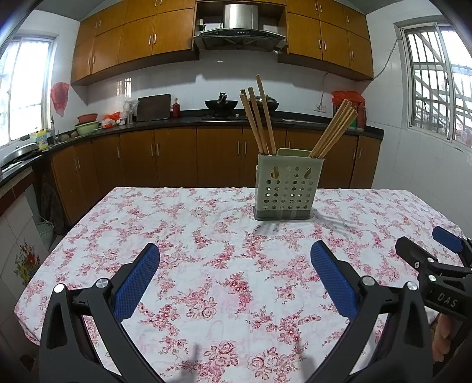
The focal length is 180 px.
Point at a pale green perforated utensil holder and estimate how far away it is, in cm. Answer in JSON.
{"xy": [287, 177], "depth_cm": 34.4}
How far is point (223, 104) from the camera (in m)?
1.481
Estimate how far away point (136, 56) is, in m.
1.228
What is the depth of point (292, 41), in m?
1.252
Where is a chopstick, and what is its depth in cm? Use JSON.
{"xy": [243, 96], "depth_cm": 24.8}
